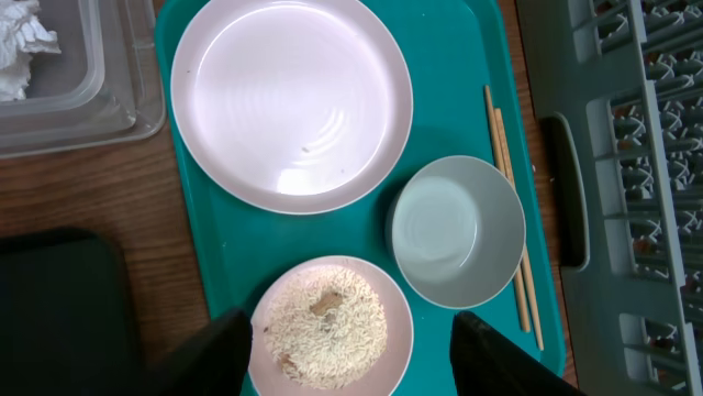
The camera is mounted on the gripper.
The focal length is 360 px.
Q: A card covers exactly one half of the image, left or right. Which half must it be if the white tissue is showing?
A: Right.
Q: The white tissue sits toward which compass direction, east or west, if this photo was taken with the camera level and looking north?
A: West.
